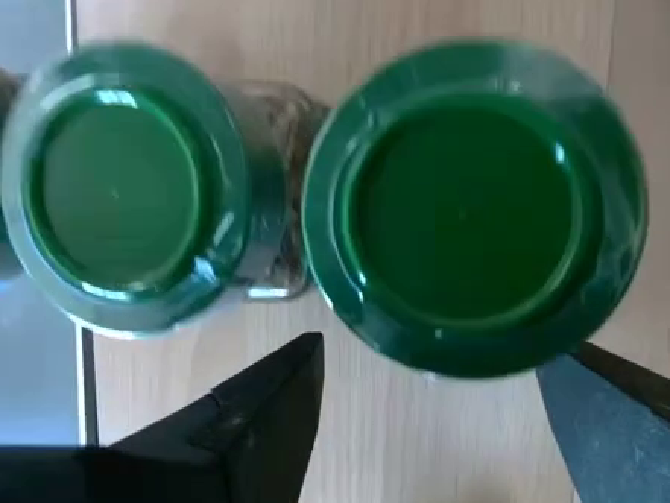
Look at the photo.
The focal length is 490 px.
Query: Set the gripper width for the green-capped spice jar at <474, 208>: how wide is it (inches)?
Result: 1.7 inches
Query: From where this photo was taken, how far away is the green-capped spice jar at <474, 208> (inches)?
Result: 2.4 inches
